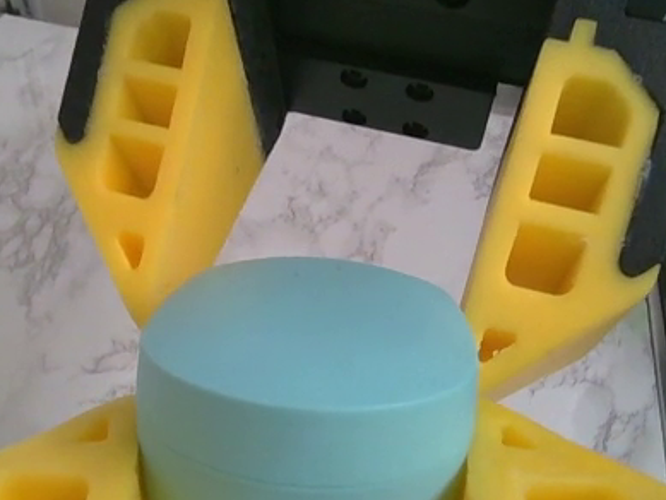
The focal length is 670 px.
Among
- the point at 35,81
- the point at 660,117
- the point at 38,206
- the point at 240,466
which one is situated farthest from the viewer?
the point at 35,81

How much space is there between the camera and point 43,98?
64.1cm

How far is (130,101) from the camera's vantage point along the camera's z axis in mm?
119

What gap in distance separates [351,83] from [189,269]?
0.065 m

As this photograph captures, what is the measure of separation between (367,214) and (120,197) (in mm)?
457

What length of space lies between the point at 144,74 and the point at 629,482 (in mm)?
95

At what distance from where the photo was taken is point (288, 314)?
7.6cm

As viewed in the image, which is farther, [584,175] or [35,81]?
[35,81]

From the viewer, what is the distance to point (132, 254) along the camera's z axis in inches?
4.53

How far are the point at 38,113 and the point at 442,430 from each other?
0.646 meters

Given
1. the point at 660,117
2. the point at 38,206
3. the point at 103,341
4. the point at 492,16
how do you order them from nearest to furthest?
1. the point at 660,117
2. the point at 492,16
3. the point at 103,341
4. the point at 38,206

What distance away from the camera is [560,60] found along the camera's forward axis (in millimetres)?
104

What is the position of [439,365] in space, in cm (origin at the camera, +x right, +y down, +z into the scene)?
(1.1, 1.2, 6.9)

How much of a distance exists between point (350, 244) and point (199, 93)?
42.8 cm

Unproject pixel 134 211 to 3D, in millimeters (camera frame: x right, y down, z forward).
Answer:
(-34, -7, 113)

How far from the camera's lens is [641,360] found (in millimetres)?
485

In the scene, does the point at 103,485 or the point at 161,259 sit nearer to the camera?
the point at 103,485

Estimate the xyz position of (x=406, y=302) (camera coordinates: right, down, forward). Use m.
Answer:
(0.009, 0.006, 0.082)

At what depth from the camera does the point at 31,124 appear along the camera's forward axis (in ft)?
2.000

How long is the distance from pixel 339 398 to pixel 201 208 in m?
0.072

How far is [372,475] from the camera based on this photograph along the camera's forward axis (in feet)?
0.200

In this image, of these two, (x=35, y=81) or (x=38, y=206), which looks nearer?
(x=38, y=206)

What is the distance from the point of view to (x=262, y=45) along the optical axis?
0.141 m
